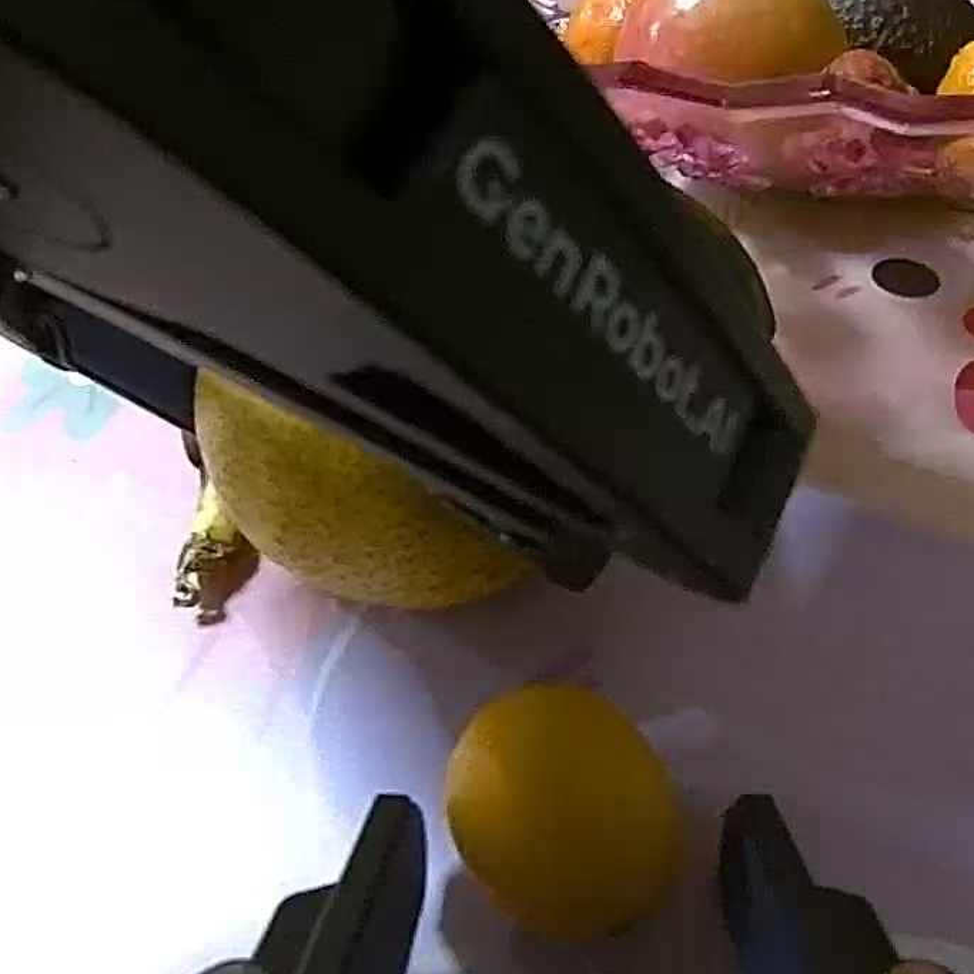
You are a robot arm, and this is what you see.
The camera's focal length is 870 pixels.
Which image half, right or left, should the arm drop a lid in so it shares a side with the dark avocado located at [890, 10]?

Right

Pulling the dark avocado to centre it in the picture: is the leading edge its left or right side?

Left

